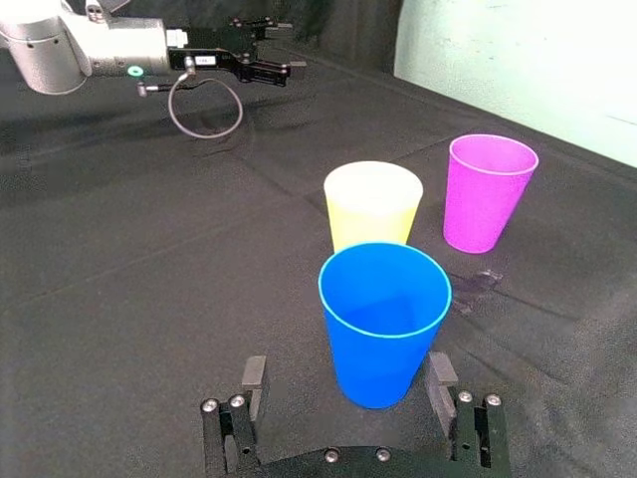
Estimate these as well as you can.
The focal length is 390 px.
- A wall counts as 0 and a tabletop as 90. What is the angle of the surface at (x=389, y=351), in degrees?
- 7 degrees
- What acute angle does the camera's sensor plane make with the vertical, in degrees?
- 39 degrees
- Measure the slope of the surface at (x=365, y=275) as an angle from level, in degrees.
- 81 degrees
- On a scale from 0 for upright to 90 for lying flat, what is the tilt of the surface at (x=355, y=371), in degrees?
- 7 degrees
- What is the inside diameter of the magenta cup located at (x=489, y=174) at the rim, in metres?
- 0.060 m
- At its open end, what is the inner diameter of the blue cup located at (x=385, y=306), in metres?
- 0.059 m
